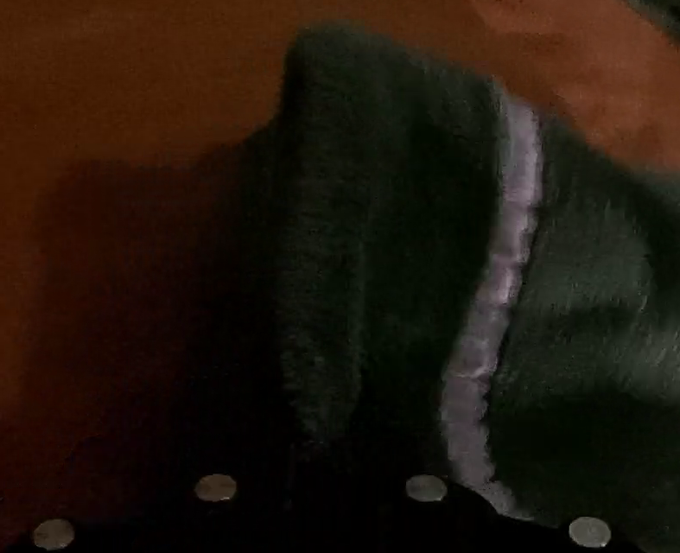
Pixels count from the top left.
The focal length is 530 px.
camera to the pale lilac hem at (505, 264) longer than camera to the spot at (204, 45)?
No
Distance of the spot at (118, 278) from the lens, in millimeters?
177 mm
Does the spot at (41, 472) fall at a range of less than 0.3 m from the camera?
Yes
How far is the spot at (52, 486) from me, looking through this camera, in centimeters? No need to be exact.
14 cm
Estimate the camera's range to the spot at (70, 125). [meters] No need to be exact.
0.20 m
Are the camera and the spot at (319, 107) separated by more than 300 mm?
No
